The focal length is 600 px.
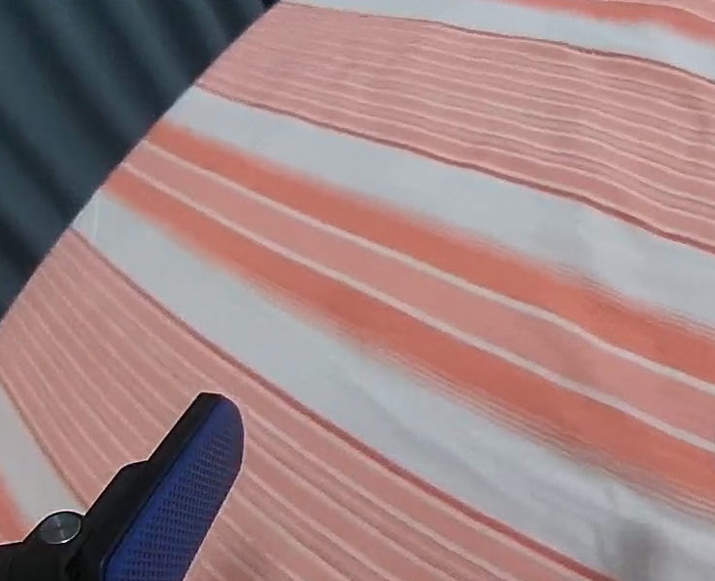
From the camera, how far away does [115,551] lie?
75 mm

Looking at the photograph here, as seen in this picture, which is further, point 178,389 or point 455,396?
point 178,389

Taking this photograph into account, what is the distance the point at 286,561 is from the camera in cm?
16.8

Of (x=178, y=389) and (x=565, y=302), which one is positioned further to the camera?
(x=178, y=389)

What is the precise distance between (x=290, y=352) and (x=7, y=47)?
1075mm

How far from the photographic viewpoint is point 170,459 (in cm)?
9.7

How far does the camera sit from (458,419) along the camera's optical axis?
17.3cm

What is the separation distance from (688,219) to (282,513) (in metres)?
0.16

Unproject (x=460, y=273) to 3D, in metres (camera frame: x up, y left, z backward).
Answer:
(0.005, -0.034, -0.200)

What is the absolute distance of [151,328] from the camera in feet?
0.78

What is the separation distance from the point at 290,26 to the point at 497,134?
17.4 centimetres

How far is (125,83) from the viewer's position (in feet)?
3.80

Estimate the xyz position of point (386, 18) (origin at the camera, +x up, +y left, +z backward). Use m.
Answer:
(0.148, -0.012, -0.306)

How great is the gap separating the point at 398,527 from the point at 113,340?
0.483ft

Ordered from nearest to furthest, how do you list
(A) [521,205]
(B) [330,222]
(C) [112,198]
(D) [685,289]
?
1. (D) [685,289]
2. (A) [521,205]
3. (B) [330,222]
4. (C) [112,198]

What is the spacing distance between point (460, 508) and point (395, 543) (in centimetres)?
2.1

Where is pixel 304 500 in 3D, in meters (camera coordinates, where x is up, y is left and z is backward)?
(-0.064, 0.018, -0.177)

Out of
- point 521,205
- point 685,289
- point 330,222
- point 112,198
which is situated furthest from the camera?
point 112,198

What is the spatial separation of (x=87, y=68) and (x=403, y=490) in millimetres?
1173

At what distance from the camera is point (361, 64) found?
28.9cm

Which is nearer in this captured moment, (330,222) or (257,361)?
(257,361)

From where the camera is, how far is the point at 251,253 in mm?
241

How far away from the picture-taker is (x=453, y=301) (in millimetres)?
196
